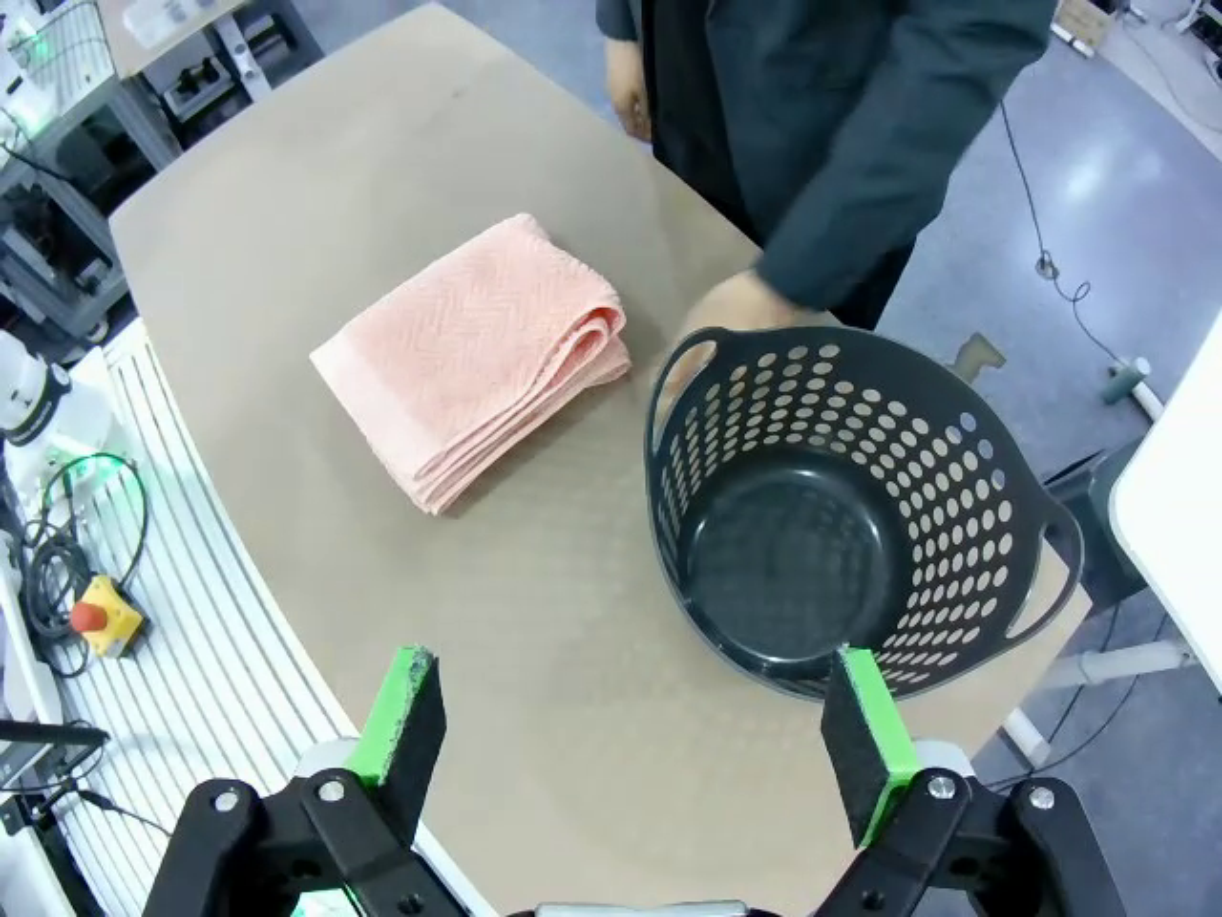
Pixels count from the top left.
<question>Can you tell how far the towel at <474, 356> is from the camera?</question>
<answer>about 59.6 centimeters</answer>
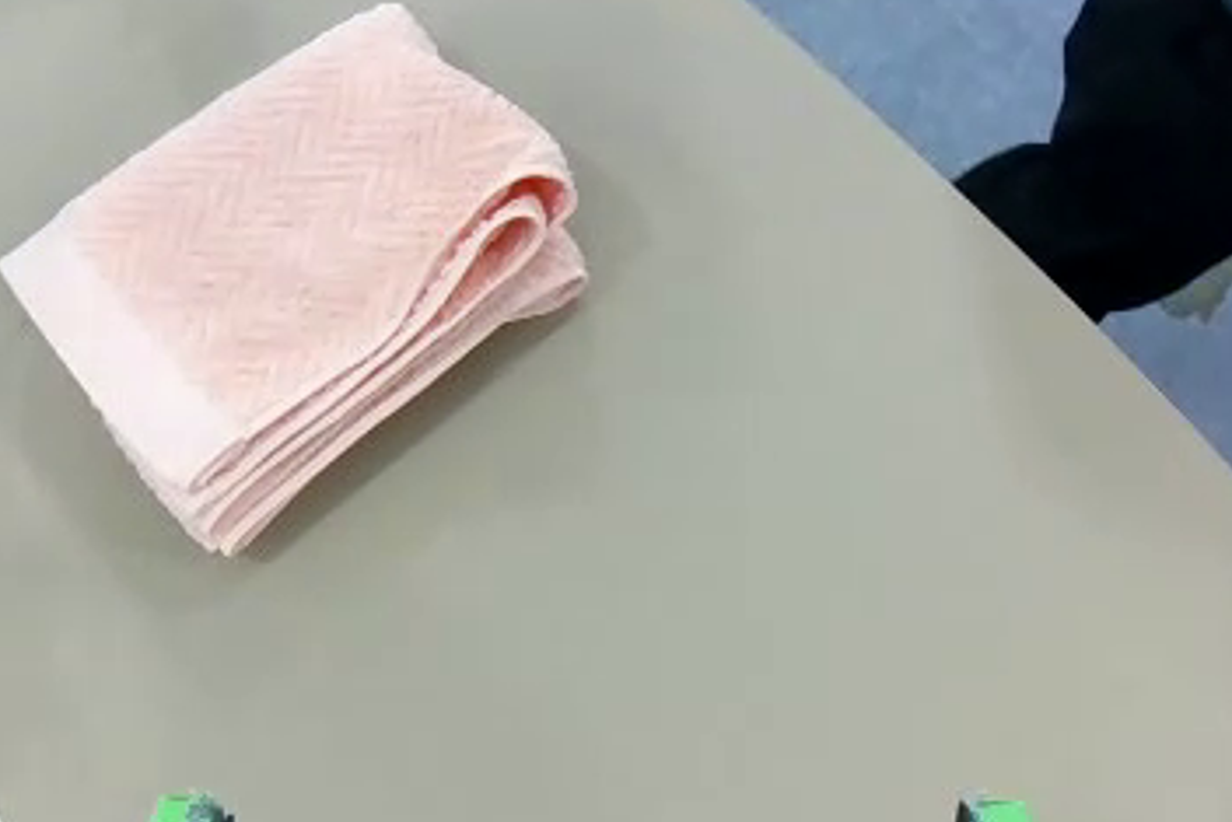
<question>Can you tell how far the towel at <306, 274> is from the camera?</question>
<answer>about 59.5 centimeters</answer>
